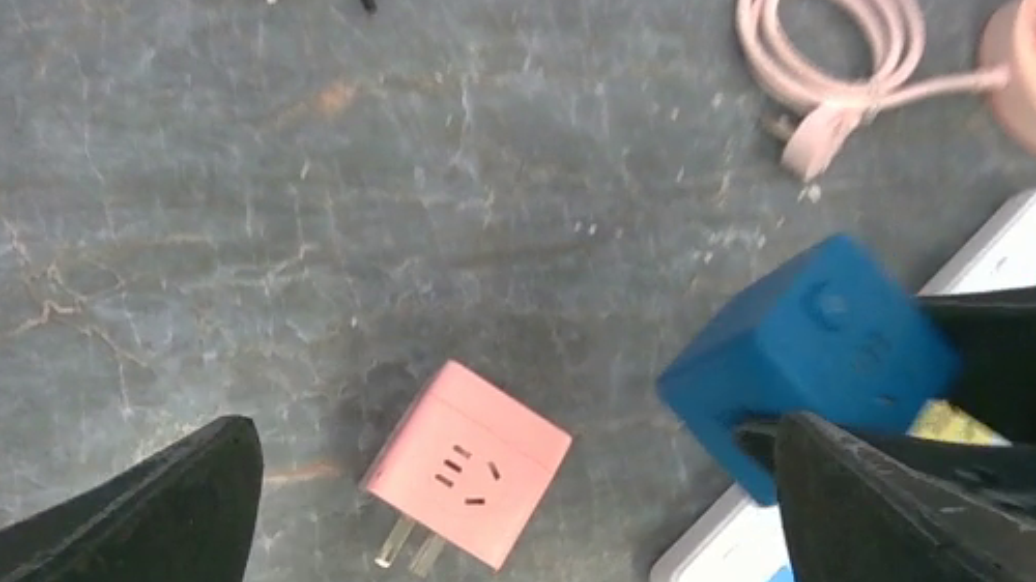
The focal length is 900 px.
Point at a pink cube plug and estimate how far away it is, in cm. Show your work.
Location: (467, 464)
Endpoints: (387, 444), (522, 528)
Apparent span = sqrt((522 - 387)^2 + (528 - 444)^2) = 159 px
Actual span: about 6.1 cm
Depth = focal length * actual span / apparent span = 900 * 6.1 / 159 = 34.5 cm
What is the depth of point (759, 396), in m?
0.27
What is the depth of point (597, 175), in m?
0.44
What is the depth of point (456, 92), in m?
0.43
